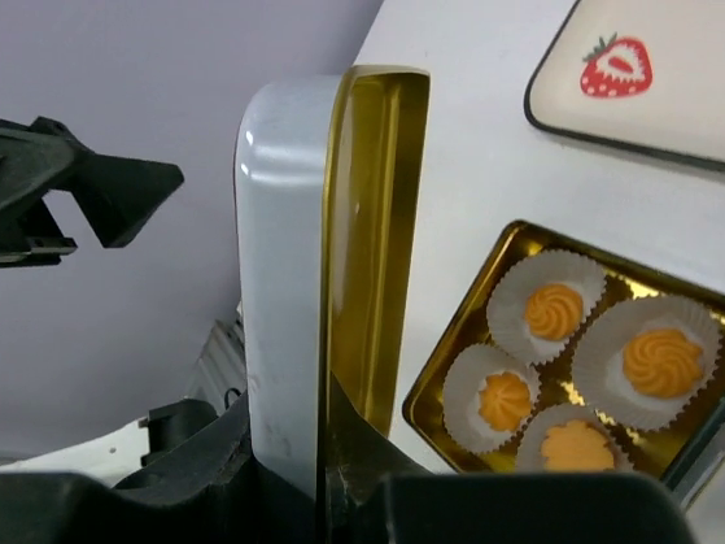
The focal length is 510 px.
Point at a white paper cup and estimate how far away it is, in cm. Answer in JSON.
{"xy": [602, 383], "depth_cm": 31.6}
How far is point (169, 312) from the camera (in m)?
0.792
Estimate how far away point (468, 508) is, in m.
0.032
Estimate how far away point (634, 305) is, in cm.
30.3
